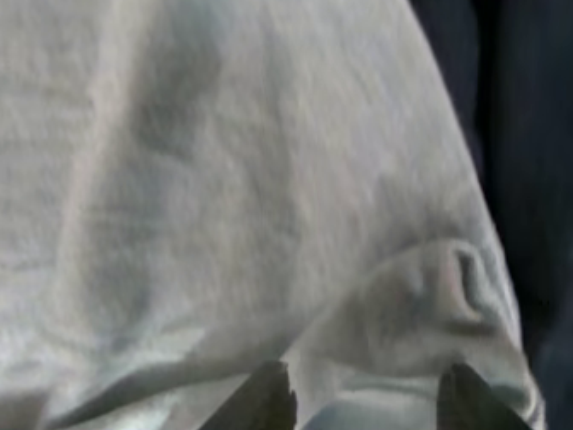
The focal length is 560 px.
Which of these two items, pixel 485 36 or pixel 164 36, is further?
pixel 164 36

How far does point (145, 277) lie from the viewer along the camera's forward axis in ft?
0.488

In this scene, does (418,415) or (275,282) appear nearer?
(418,415)

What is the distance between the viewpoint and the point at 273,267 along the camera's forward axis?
13.9cm

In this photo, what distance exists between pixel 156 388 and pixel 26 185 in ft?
0.209

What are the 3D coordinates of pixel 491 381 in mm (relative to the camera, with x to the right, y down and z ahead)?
(37, 30, 97)

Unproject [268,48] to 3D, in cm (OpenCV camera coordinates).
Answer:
(-0.4, -4.1, 13.6)

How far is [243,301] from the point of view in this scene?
14.2 cm

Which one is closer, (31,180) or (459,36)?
(459,36)

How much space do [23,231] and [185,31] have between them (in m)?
0.069

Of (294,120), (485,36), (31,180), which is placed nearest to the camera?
(485,36)

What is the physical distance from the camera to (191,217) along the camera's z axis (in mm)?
144

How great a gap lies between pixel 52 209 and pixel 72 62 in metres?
0.039

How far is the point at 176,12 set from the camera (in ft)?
0.466

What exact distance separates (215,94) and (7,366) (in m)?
0.093

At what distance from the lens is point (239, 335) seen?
0.143 m

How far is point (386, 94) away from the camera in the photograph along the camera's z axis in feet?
0.401

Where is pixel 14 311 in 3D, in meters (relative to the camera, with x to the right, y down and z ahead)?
(-0.072, 0.025, 0.160)

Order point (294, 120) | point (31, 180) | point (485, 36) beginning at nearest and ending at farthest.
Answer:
point (485, 36), point (294, 120), point (31, 180)

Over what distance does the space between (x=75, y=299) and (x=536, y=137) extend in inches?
4.78

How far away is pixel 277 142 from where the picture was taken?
0.137 metres

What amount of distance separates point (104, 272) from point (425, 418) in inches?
3.50

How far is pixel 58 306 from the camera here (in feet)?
0.513
